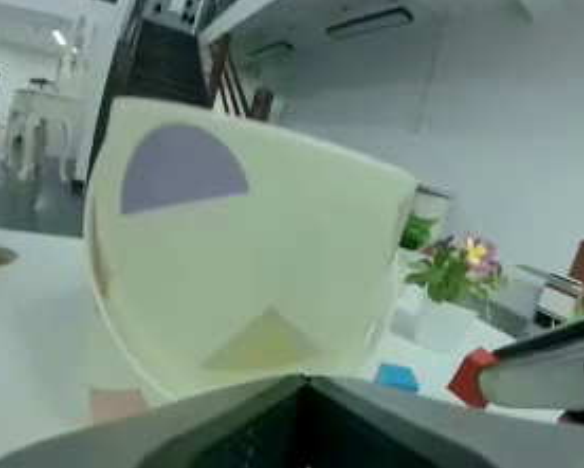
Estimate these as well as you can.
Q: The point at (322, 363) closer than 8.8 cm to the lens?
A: no
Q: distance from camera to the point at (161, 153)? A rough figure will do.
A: 11 cm
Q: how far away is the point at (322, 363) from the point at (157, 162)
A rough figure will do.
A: 11 cm
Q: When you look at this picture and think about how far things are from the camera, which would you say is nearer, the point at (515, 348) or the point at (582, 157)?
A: the point at (515, 348)
